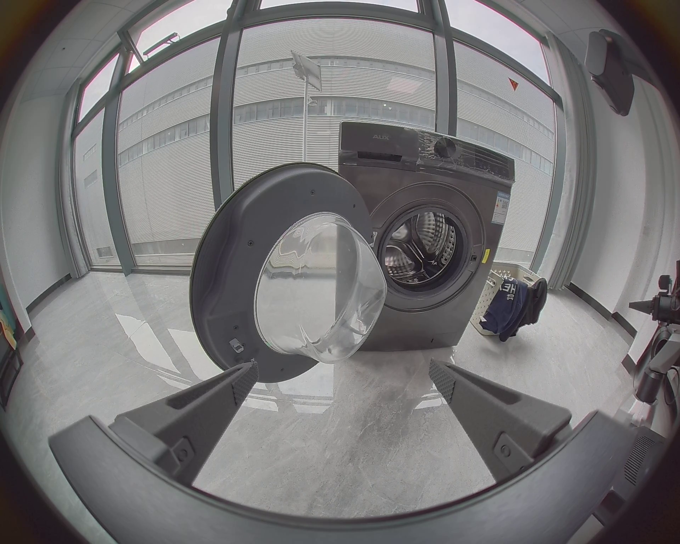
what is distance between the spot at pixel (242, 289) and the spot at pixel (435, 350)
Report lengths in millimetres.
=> about 863 millimeters
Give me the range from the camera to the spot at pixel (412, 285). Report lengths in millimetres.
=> about 685 millimeters
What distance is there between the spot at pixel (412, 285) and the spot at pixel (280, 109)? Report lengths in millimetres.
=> about 1321 millimeters
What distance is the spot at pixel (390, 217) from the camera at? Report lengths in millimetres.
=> about 524 millimeters
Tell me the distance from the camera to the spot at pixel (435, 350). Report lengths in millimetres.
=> about 775 millimeters
